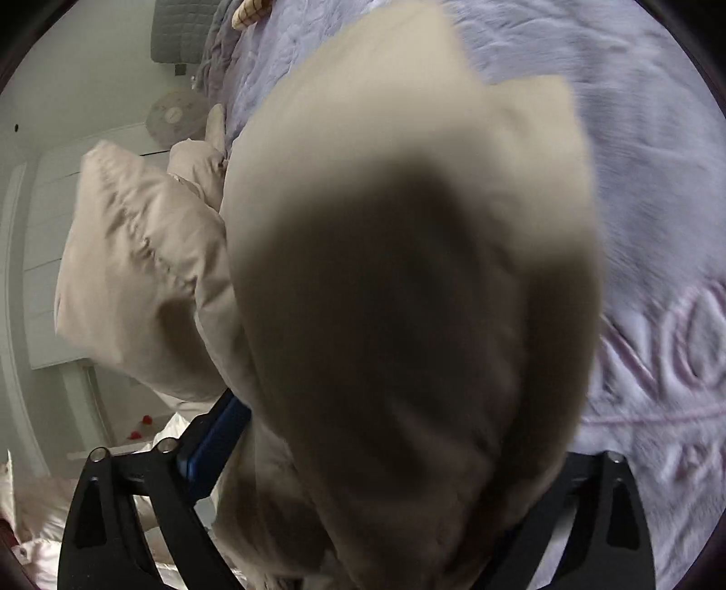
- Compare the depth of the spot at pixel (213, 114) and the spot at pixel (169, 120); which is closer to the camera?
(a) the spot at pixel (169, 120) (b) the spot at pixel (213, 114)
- b
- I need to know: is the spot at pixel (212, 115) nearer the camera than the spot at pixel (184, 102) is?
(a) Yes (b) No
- a
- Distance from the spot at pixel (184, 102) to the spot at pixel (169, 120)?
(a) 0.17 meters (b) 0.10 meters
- a
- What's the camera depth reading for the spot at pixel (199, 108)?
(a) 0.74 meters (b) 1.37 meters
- b
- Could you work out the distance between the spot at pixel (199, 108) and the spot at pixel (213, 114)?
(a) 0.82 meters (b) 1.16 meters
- b
